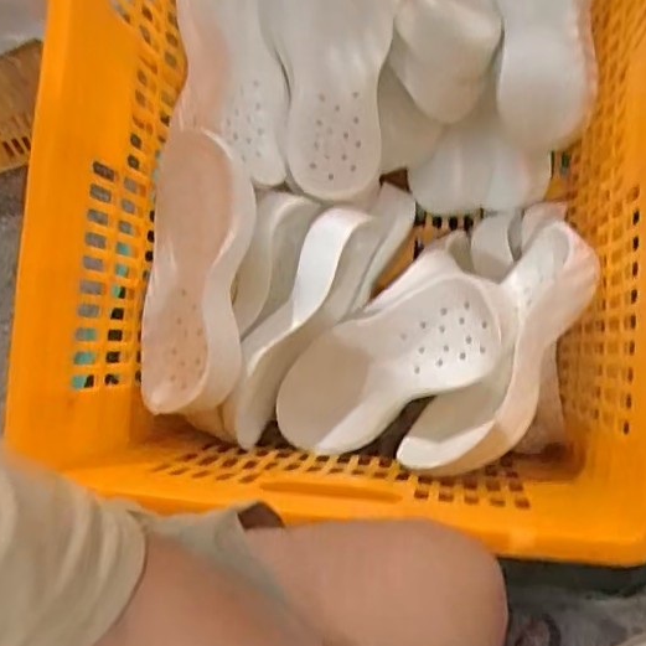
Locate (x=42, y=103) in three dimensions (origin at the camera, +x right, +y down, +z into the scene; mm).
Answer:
(-223, -175, 580)

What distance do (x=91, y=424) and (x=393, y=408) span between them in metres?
0.273

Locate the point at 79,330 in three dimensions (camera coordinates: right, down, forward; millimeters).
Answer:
(-198, 6, 597)

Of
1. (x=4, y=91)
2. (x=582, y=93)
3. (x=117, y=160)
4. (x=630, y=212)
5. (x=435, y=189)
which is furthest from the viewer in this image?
(x=4, y=91)

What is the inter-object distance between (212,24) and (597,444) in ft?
1.771

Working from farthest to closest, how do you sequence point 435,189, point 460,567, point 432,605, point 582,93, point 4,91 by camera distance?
point 4,91 > point 435,189 > point 582,93 > point 460,567 > point 432,605

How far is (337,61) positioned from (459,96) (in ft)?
0.453

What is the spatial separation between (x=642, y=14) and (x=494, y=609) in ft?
1.693

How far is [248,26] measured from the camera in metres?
0.714

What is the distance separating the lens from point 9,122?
1.437m

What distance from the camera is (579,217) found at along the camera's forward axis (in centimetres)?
79.5

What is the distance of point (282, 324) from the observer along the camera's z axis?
0.670m

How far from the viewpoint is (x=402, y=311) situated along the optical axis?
0.683 m

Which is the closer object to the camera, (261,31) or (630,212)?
(630,212)

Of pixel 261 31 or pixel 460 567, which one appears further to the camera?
pixel 261 31

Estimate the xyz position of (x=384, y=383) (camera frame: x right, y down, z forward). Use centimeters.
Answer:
(6.1, 5.9, 69.5)

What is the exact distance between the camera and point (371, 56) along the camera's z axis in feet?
2.296

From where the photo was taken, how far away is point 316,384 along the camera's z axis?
72.6 cm

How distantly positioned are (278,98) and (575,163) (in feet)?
1.210

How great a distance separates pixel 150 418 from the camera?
71.8 cm

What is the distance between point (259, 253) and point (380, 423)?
0.686 feet

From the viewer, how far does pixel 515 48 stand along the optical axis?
2.315 ft

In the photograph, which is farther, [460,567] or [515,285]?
[515,285]
